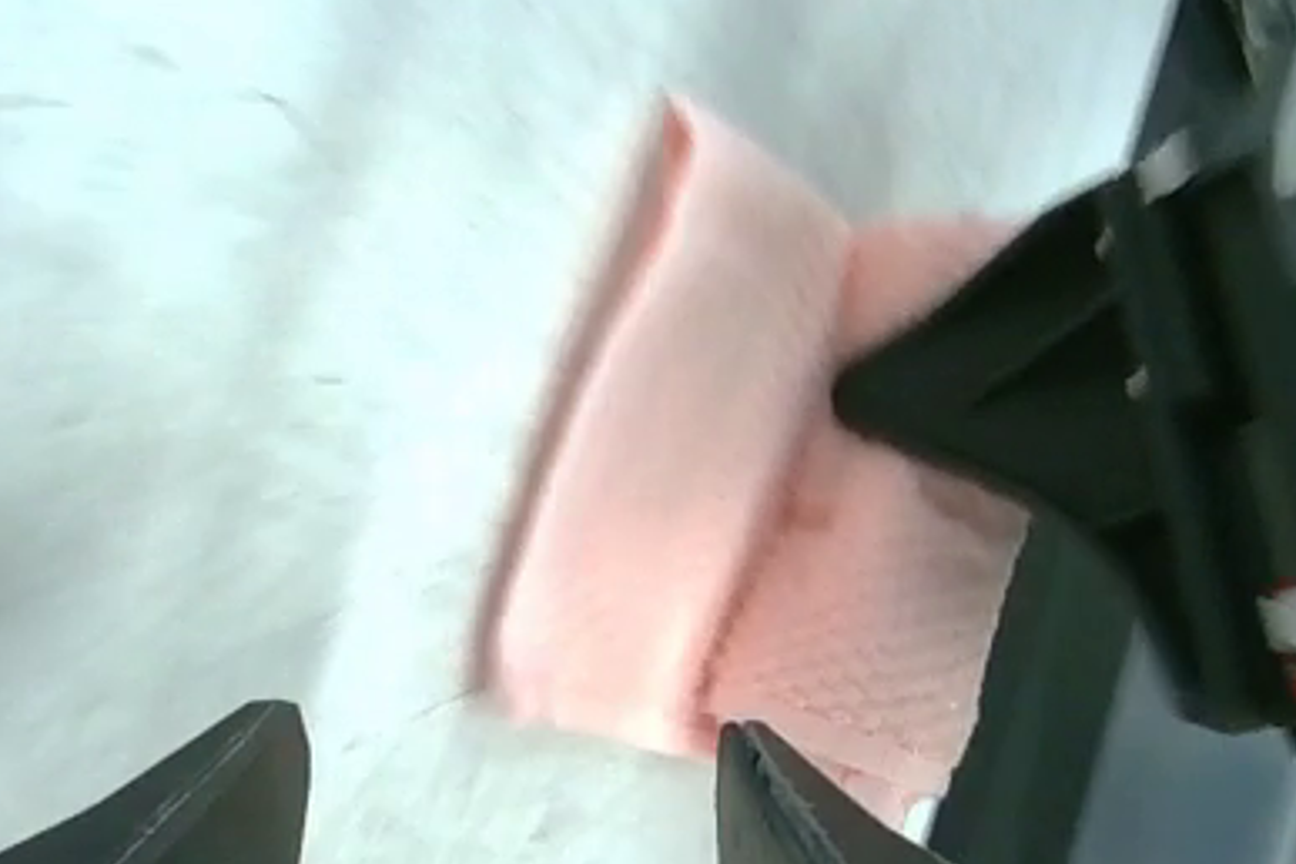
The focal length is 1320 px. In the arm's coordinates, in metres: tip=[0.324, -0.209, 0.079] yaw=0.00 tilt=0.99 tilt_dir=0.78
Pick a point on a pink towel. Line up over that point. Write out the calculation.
Pink towel: at (725, 560)
Spot straight below the gripper: (197, 629)
Gap right in the image: about 0.127 m
Gap up in the image: about -0.011 m (measured parallel to the ground, though from here the point appears above the landing spot)
Image right, in the arm's axes = (cos(yaw), sin(yaw)) = (cos(0.00), sin(0.00)) = (1.000, 0.000)
Image up, in the arm's axes = (-sin(yaw), cos(yaw)) = (0.000, 1.000)
Move = gap right * image right + gap up * image up = 0.127 * (1.000, 0.000) + (-0.011) * (0.000, 1.000) = (0.127, -0.011) m
Target = tip + move = (0.324, -0.209) + (0.127, -0.011) = (0.451, -0.220) m
Distance to move = sqrt(0.127^2 + (-0.011)^2) = 0.127 m
Lined up already (within 0.02 m)? 0.127 >= 0.02, so no
